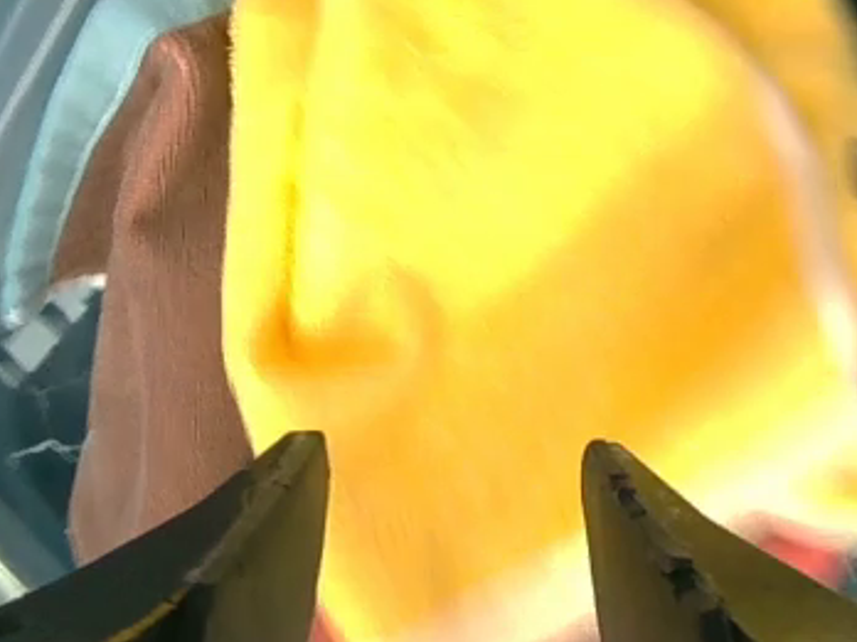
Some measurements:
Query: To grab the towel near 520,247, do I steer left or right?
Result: From what I can see, right.
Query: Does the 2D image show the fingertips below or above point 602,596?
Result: In the 2D image, the fingertips are above point 602,596.
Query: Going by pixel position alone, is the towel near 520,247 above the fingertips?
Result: Yep.
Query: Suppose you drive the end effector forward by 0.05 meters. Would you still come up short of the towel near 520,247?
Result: yep
